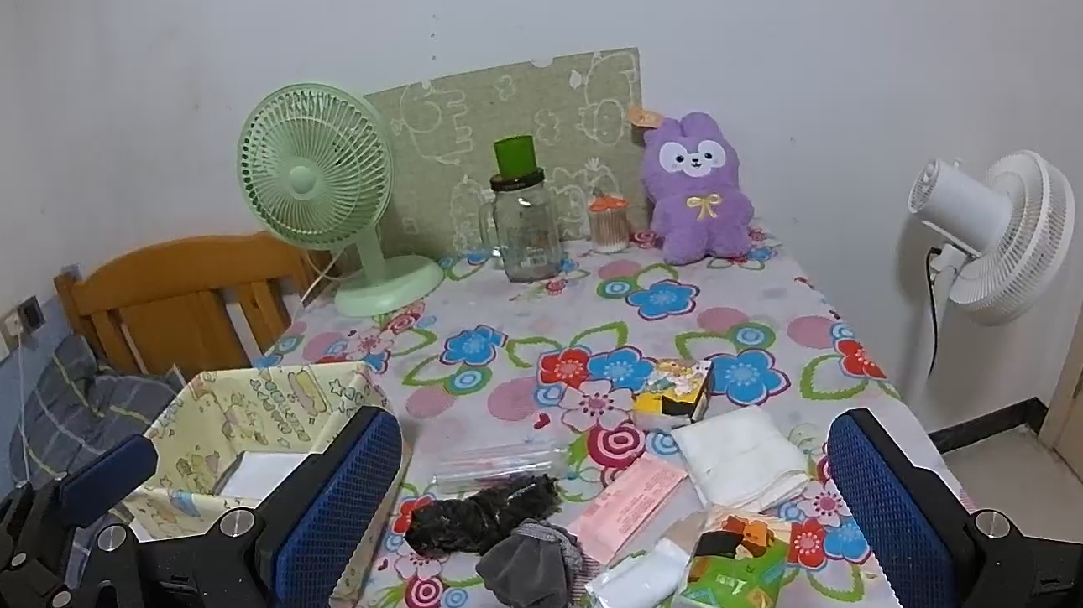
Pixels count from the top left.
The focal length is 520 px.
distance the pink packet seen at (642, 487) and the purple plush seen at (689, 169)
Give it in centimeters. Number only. 45.2
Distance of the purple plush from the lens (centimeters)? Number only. 67.7
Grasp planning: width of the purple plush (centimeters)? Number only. 12.2
